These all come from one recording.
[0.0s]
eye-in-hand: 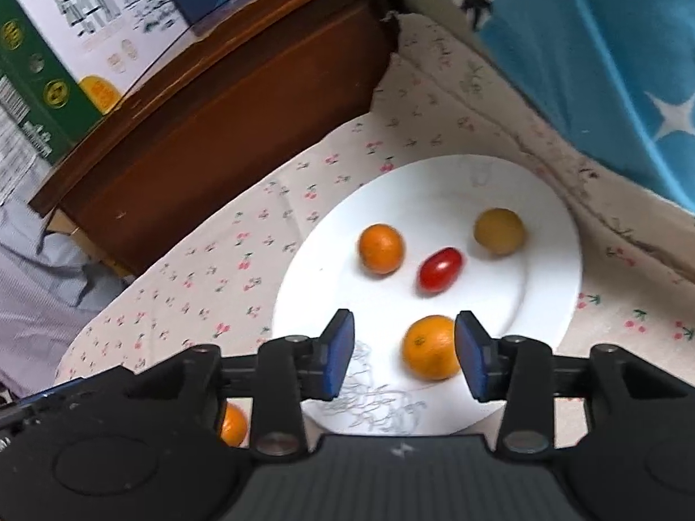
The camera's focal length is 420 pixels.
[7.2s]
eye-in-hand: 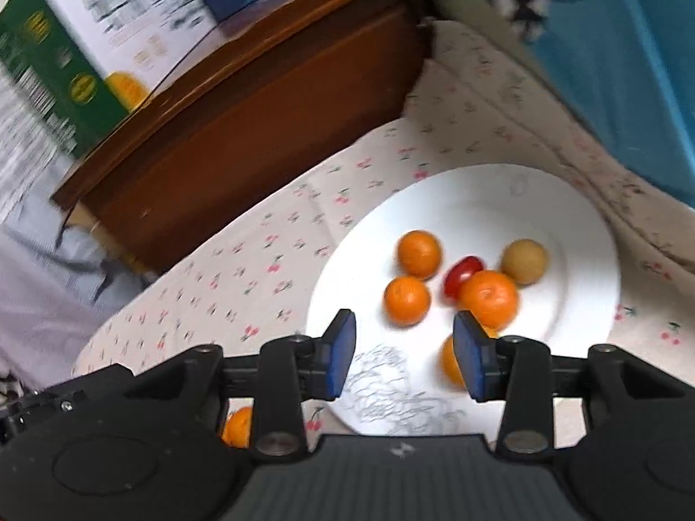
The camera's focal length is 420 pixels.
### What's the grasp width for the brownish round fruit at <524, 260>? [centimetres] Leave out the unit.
2.7

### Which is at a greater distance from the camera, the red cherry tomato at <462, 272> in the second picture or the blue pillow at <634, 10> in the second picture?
red cherry tomato

